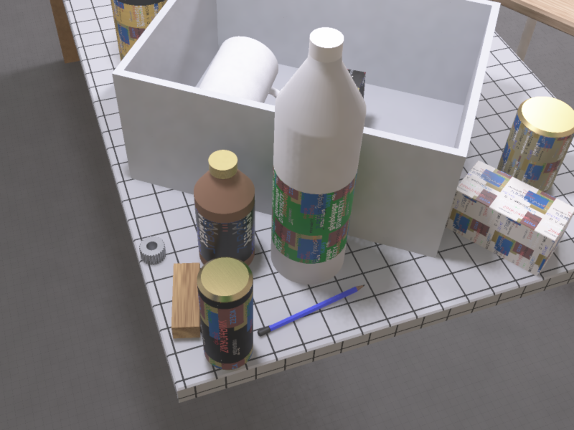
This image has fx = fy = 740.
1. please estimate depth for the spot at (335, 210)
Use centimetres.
About 76.3 centimeters.
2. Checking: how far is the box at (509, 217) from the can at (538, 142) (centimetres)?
Just about 11.3 centimeters.
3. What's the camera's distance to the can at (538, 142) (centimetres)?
Somewhere near 88.8 centimeters.
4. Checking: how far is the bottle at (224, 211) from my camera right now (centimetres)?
I'd say 77.6 centimeters.
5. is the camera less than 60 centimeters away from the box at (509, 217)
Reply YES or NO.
NO
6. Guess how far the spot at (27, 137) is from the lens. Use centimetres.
Approximately 193.7 centimeters.
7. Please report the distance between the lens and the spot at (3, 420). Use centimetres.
That's 142.0 centimeters.
